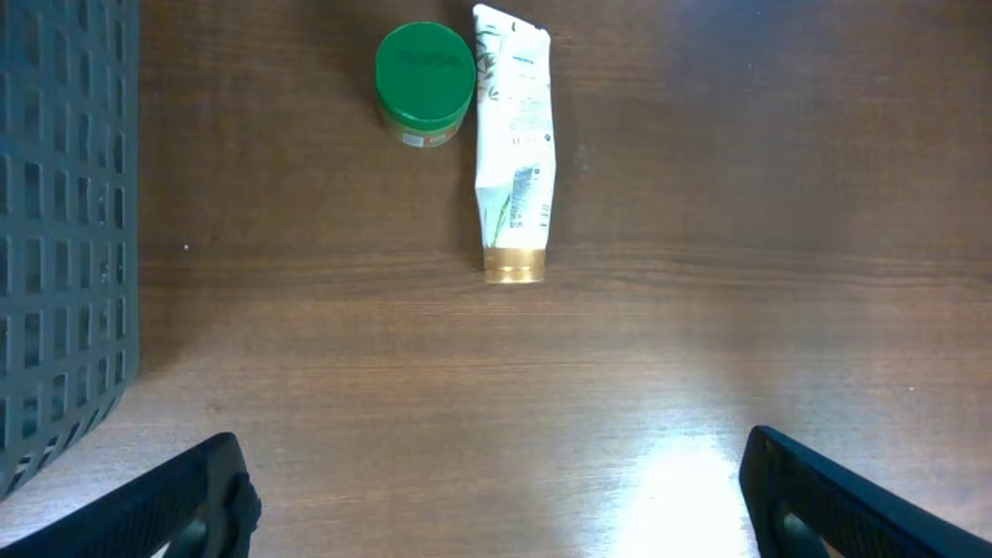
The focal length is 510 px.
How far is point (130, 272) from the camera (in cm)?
36.7
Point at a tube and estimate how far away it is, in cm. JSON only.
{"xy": [515, 171], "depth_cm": 38.6}
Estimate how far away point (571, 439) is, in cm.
44.1
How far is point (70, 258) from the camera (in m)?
0.287
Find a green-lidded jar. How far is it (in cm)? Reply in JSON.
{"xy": [425, 62], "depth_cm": 32.9}
